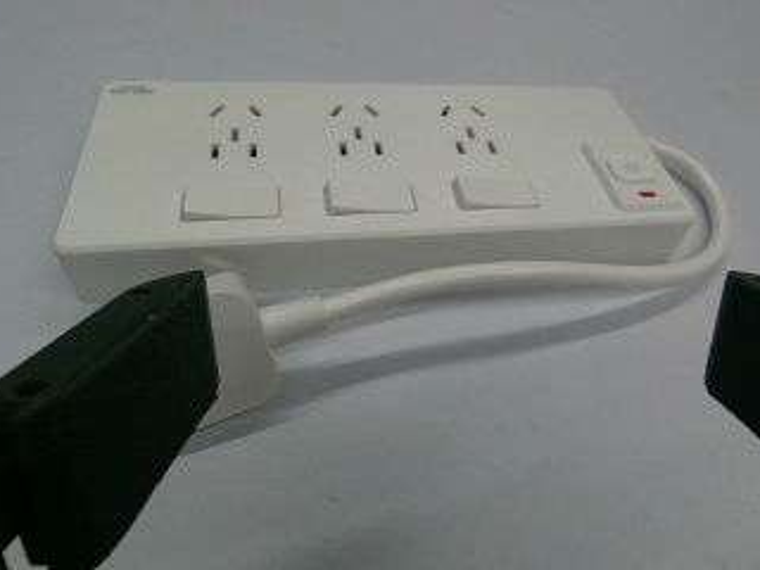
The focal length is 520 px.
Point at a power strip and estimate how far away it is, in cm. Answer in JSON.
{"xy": [302, 186], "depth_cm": 17.3}
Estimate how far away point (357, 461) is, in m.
0.145
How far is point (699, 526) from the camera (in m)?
0.146
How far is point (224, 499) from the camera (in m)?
0.134
